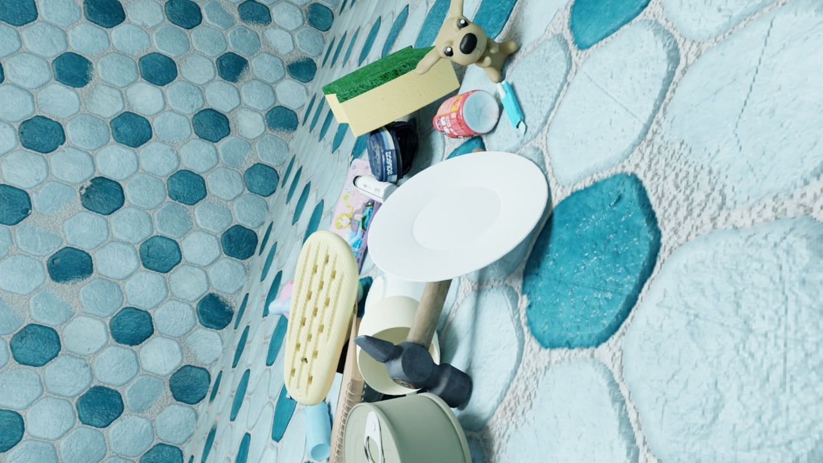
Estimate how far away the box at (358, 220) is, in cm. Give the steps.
Endpoints: (355, 159), (358, 267)
Physical size ≈ 21.8 cm
Size in pixels = sqrt((358 - 355)^2 + (267 - 159)^2) = 108 px
Focal length ≈ 590 px
Distance = focal length * physical size / size in pixels = 590 * 21.8 / 108 = 119.1 cm
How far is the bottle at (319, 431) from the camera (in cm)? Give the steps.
Endpoints: (317, 404), (320, 461)
Physical size ≈ 9.4 cm
Size in pixels = sqrt((320 - 317)^2 + (461 - 404)^2) = 57 px
Distance = focal length * physical size / size in pixels = 590 * 9.4 / 57 = 97.3 cm
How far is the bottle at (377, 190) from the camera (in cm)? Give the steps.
Endpoints: (352, 179), (391, 194)
Physical size ≈ 7.7 cm
Size in pixels = sqrt((391 - 352)^2 + (194 - 179)^2) = 42 px
Distance = focal length * physical size / size in pixels = 590 * 7.7 / 42 = 108.2 cm
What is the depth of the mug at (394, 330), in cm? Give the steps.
Endpoints: (398, 296), (398, 395)
Physical size ≈ 12.1 cm
Size in pixels = 395 - 296 = 99 px
Distance = focal length * physical size / size in pixels = 590 * 12.1 / 99 = 72.1 cm
